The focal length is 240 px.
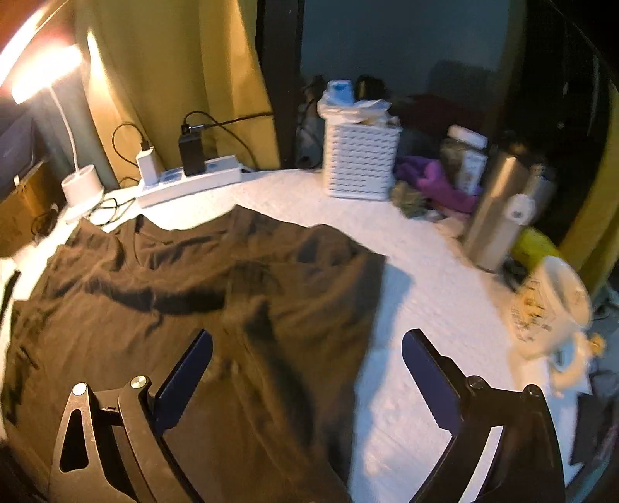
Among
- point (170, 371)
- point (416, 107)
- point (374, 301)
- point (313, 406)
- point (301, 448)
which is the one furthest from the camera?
point (416, 107)

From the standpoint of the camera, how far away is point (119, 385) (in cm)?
14.4

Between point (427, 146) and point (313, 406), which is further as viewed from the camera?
point (427, 146)

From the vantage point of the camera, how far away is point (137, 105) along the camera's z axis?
24.4 centimetres

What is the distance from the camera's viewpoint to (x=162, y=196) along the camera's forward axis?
32.5 cm

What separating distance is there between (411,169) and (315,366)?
1.062 feet

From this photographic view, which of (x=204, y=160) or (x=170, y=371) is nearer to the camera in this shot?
(x=170, y=371)

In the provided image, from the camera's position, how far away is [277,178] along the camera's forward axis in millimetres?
377

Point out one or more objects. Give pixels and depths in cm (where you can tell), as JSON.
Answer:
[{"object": "white cover", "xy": [426, 294], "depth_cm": 22.6}, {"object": "white basket", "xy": [360, 162], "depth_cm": 29.8}, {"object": "shirt", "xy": [186, 286], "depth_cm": 20.1}, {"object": "mug", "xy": [549, 301]}, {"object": "steel flask", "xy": [499, 209], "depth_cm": 18.5}]

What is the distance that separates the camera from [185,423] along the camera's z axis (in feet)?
0.444

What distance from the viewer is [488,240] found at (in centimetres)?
21.1

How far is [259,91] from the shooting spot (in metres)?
0.268

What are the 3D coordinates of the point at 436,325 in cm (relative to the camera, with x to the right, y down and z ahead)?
(12.5, 5.8, 20.2)

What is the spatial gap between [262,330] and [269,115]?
307mm

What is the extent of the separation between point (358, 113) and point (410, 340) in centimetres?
26.4

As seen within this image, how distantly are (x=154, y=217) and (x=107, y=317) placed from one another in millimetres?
176

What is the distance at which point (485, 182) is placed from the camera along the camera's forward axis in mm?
206

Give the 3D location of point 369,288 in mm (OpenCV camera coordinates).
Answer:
(56, 21, 211)
